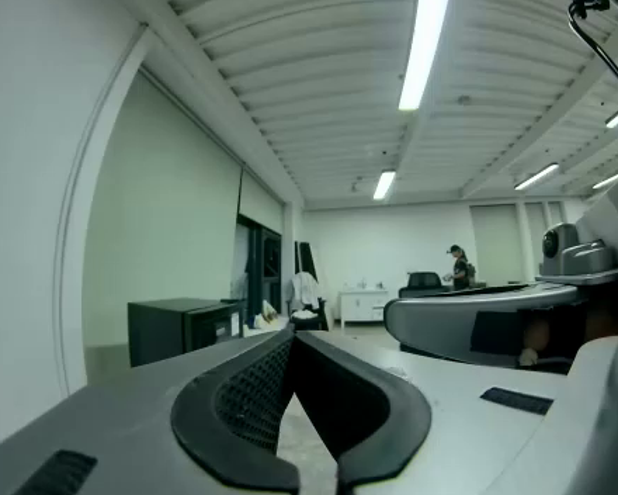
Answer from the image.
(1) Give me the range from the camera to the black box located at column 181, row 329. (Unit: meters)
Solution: 0.679 meters
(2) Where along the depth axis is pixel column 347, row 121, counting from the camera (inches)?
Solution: 90.2 inches
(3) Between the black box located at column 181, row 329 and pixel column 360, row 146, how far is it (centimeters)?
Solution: 302.9 centimeters
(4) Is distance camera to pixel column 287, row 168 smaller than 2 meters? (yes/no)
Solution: No
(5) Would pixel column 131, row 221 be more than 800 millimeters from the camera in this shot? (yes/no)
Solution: Yes
